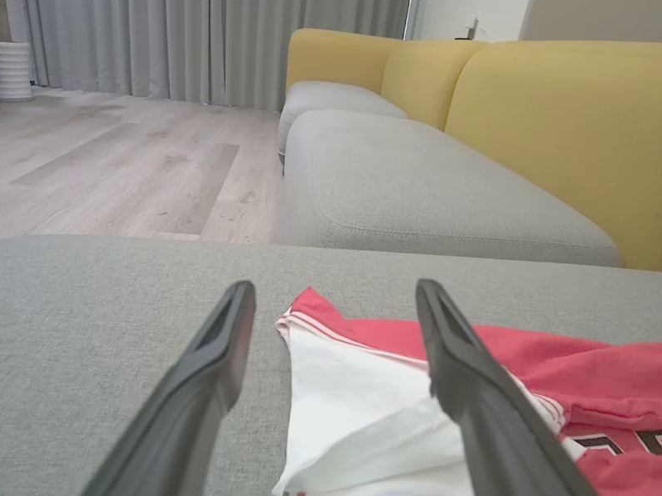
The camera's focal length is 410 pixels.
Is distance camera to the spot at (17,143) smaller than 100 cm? No
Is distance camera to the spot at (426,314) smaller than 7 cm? No
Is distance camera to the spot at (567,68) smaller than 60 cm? No
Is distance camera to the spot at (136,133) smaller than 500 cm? Yes
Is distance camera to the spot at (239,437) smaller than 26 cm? Yes
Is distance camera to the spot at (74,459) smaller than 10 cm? No
